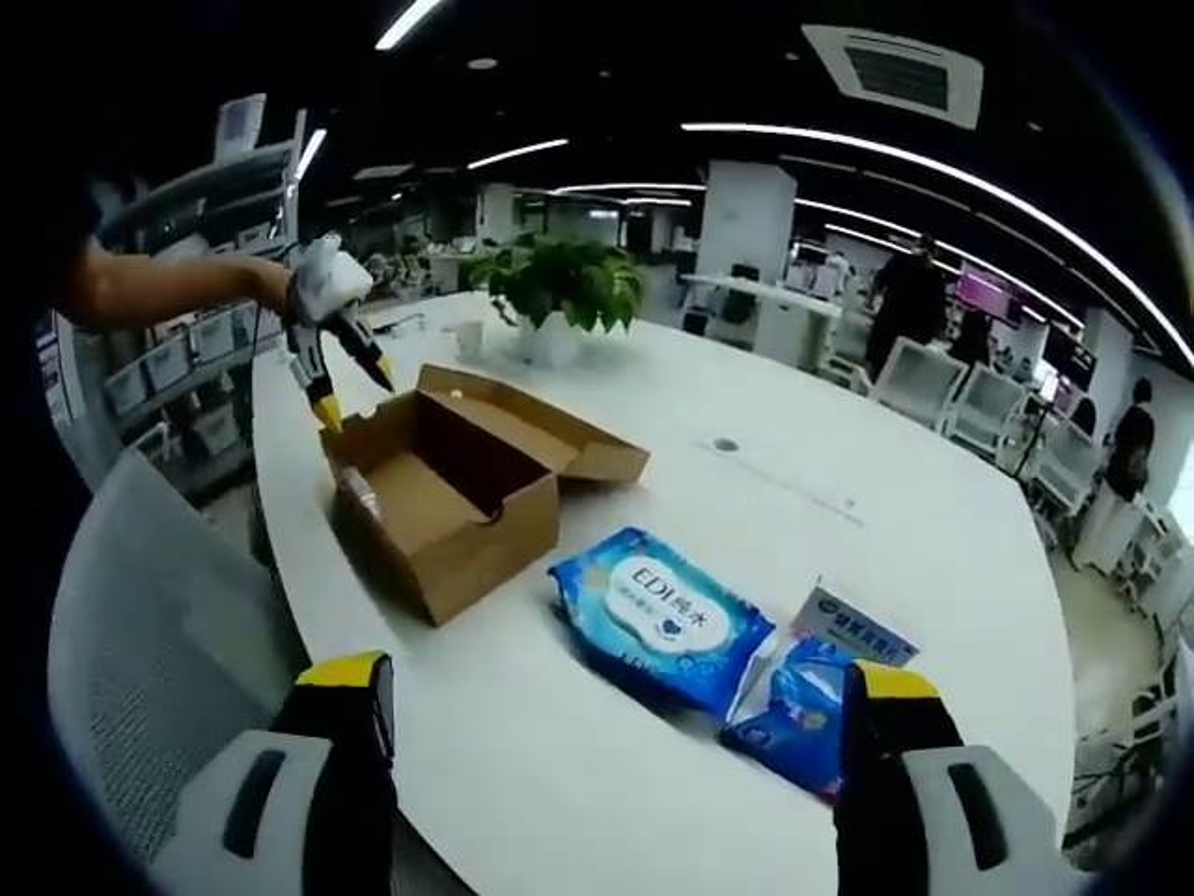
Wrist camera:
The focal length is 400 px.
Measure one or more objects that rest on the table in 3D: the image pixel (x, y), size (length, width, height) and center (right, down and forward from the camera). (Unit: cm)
blue wet wipes pack: [650, 620]; [17.2, 11.6, 3.8]; [4.8, 14.4, 29.2] cm

